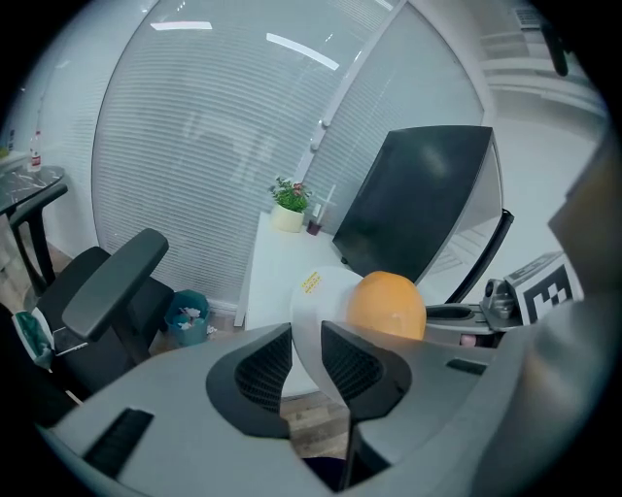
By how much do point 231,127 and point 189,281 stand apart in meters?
0.775

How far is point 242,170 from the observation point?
0.499 m

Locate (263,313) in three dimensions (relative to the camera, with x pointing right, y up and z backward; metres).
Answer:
(-0.070, -0.095, -0.201)

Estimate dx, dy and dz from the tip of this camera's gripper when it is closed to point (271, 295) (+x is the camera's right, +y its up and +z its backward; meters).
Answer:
(-0.075, -0.026, -0.128)

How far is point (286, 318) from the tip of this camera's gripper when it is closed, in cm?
12.2

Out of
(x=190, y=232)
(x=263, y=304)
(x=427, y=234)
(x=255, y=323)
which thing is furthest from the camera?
(x=190, y=232)

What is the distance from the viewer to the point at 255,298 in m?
0.216

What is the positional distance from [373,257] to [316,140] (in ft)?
1.583

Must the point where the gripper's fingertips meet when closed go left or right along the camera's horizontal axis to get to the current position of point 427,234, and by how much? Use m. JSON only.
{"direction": "right", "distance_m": 0.221}

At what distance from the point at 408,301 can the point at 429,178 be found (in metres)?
0.300

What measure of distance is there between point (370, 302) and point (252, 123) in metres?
0.646

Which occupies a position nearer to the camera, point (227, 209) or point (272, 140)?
point (272, 140)

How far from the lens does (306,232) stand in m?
0.600

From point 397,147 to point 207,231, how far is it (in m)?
0.785

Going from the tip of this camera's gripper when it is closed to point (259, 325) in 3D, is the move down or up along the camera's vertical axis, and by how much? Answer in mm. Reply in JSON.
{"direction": "down", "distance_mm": 51}

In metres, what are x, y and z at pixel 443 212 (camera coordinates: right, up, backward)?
(0.253, 0.070, -0.220)

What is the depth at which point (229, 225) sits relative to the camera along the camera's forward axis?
59.1cm

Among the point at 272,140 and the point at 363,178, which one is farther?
the point at 363,178

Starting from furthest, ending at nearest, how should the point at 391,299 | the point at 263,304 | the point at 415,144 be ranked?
1. the point at 415,144
2. the point at 263,304
3. the point at 391,299

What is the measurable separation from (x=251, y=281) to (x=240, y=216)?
0.442 metres

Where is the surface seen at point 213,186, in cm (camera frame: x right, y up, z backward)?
(-38.9, 24.7, -49.7)

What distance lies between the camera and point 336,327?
0.317ft

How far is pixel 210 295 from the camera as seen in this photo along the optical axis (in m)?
0.745

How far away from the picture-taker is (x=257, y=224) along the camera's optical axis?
620 millimetres

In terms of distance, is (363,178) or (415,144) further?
(363,178)

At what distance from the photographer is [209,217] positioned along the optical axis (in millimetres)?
550

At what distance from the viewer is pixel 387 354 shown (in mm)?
55
